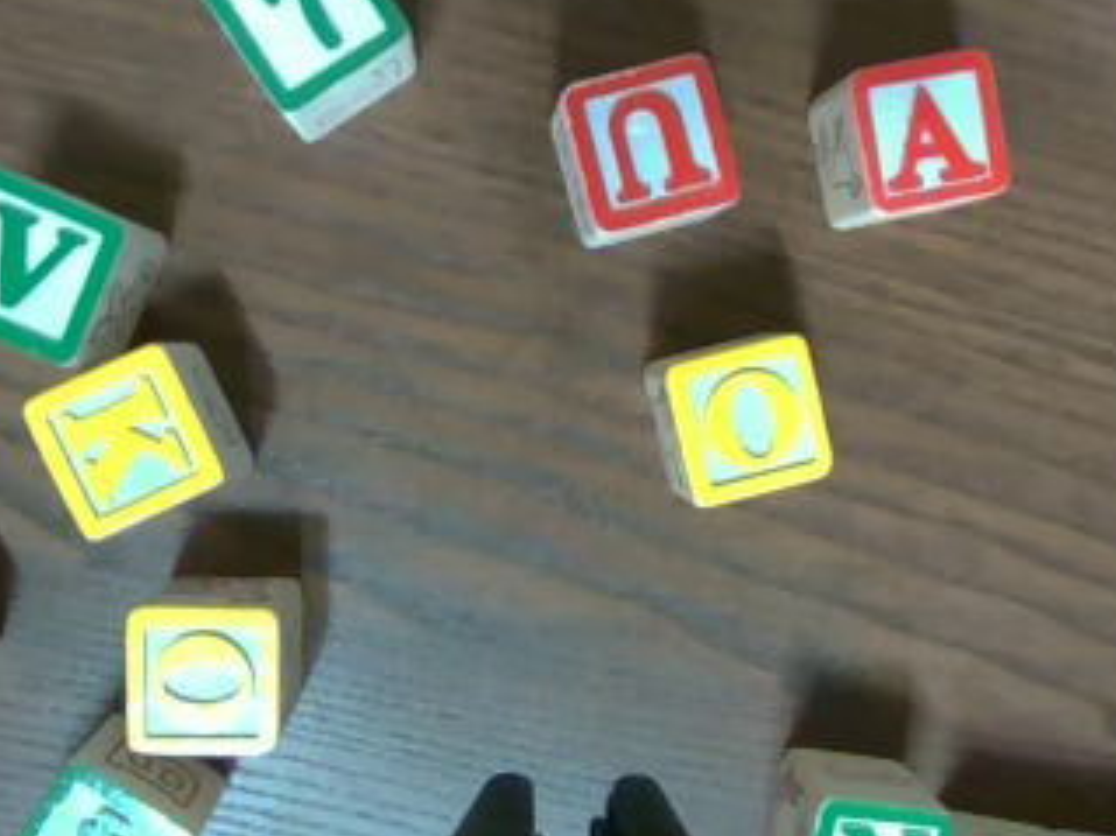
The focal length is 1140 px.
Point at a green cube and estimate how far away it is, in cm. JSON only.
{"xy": [43, 281], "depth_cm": 21.6}
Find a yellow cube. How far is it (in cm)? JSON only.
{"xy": [138, 435], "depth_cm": 21.9}
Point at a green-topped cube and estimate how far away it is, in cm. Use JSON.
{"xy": [299, 1], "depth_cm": 21.5}
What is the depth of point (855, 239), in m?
0.258
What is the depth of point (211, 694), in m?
0.224
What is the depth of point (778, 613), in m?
0.263
